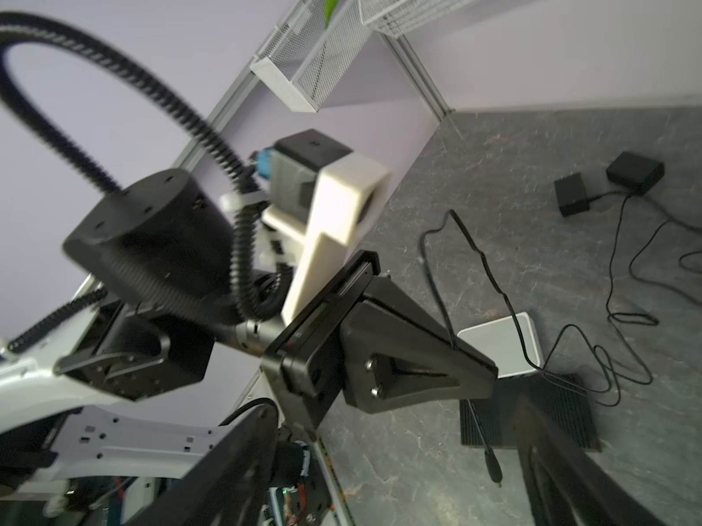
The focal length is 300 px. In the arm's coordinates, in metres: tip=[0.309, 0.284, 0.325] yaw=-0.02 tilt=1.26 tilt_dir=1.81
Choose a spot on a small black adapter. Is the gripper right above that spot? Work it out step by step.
Small black adapter: pixel (637, 172)
Where the gripper would land: (591, 483)
Gap right in the image ≈ 0.172 m
Gap up in the image ≈ 0.287 m
Image right, in the arm's axes = (cos(yaw), sin(yaw)) = (cos(-0.02), sin(-0.02)) = (1.000, -0.020)
Image up, in the arm's axes = (-sin(yaw), cos(yaw)) = (0.020, 1.000)
Move = gap right × image right + gap up × image up = 0.172 × (1.000, -0.020) + 0.287 × (0.020, 1.000) = (0.178, 0.284) m
Target = tip + move = (0.309, 0.284) + (0.178, 0.284) = (0.487, 0.568) m
Length of the move = √(0.178² + 0.284²) = 0.335 m
Lined up (within 0.02 m)? 0.335 ≥ 0.02, so no
